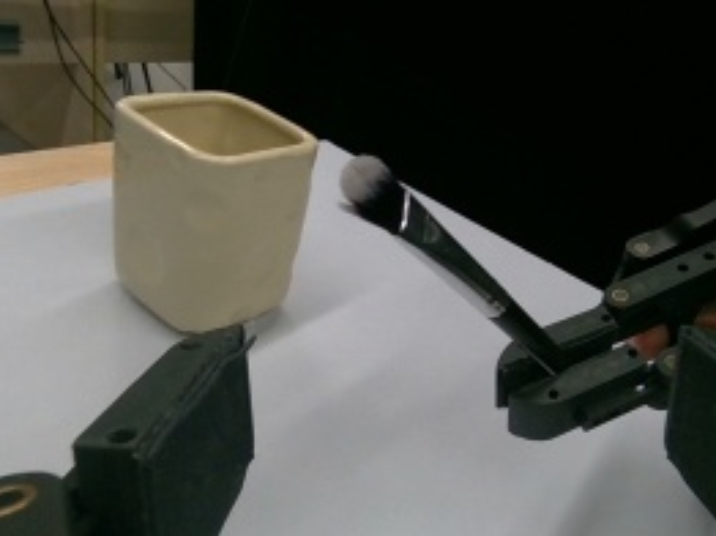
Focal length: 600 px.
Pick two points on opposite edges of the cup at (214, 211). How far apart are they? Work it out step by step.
Real size: about 9.8 cm
Edges: (113, 211), (304, 211)
Size in the image = 304 - 113 = 191 px
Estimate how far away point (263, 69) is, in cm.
128.9
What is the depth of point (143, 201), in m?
0.29
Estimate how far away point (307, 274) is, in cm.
41.0
